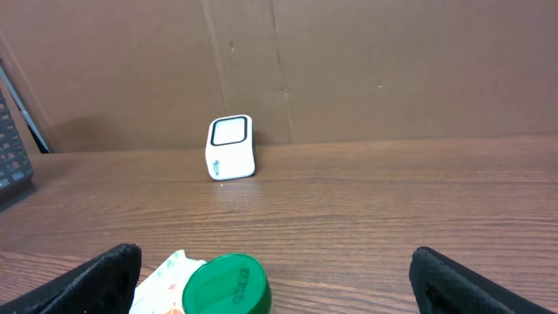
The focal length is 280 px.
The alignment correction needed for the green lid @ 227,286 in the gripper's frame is 37 millimetres left and 108 millimetres down.
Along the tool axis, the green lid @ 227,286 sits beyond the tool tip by 81 millimetres.
